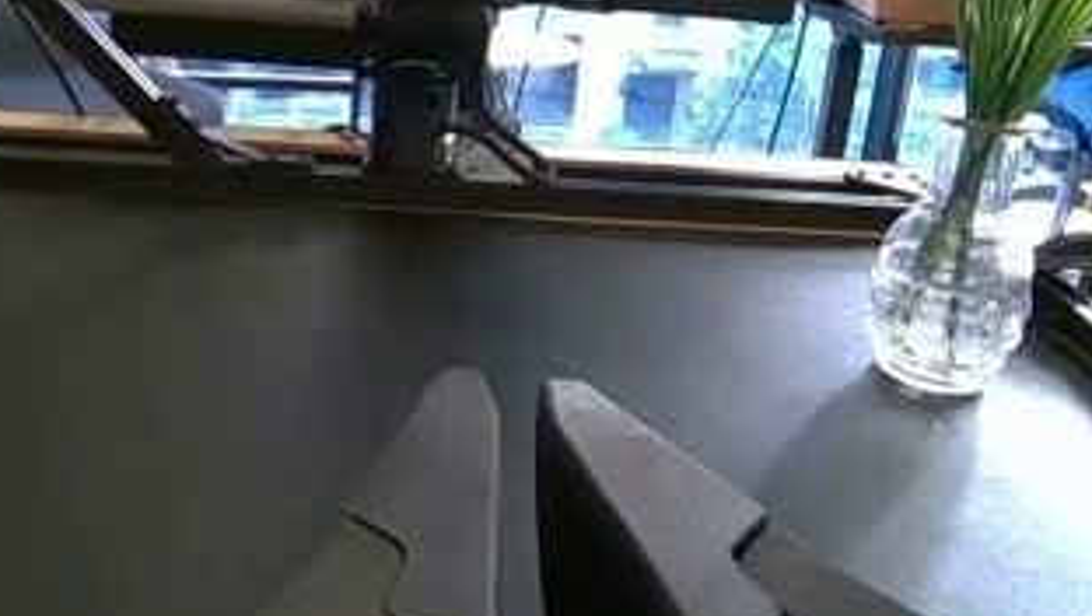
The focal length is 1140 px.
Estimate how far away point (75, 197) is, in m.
0.737
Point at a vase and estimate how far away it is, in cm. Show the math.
Location: (950, 299)
Edges: (940, 394), (968, 123)
Size in the image = sqrt((968 - 940)^2 + (394 - 123)^2) = 272 px
Physical size: about 13.1 cm
Distance = focal length * physical size / size in the image = 1140 * 13.1 / 272 = 54.9 cm
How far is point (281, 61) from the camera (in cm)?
113.5
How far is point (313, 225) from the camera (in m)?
0.717
